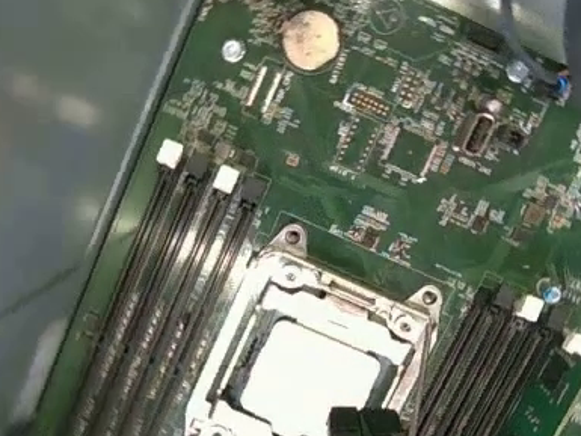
Operator: i need the depth for the cpu located at (299,379)
I need it in cm. Leave out the unit.
Robot: 22.7
Operator: How far is the spot at (242,406) from where the picture was taken, in cm? Leave out the unit.
Robot: 23.3
Operator: Is the separation between the spot at (553,263) and the camera under 15 centimetres?
Robot: No.
Operator: Estimate the real-world distance between the cpu located at (299,379) and the spot at (252,359). I need it in cm. Leave out the unit.
Robot: 1.9
Operator: how far away is the spot at (367,213) from the camera in this shot
I need it in cm. Leave out the unit.
Robot: 22.2
Operator: Quick one: depth of the spot at (252,359), in cm? Leave out the unit.
Robot: 22.9
Operator: Can you estimate how far the spot at (201,225) is from the spot at (290,121), in cm? Leave out the unit.
Robot: 5.0
Operator: What is the distance between the spot at (399,0) and the spot at (367,213), measured point to point, in cm? Leave out the unit.
Robot: 7.7
